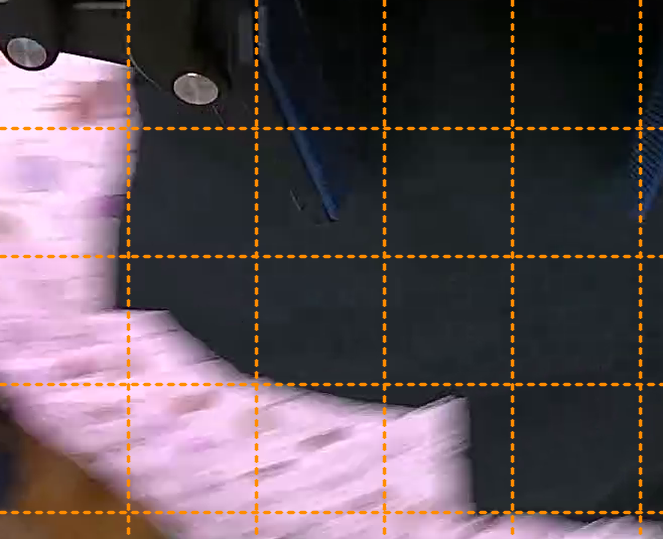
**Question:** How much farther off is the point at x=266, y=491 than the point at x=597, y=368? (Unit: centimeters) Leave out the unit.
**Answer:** 17.4

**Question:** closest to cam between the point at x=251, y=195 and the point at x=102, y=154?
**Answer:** point at x=251, y=195

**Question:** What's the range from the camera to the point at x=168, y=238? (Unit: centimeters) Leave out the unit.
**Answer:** 24.7

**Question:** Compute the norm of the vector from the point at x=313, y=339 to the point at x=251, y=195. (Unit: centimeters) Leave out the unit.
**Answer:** 7.8

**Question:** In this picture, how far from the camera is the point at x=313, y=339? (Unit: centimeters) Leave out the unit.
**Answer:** 27.2

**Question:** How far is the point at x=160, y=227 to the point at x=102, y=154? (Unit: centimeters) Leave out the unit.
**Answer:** 6.0

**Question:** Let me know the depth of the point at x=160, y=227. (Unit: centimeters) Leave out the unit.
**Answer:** 24.4

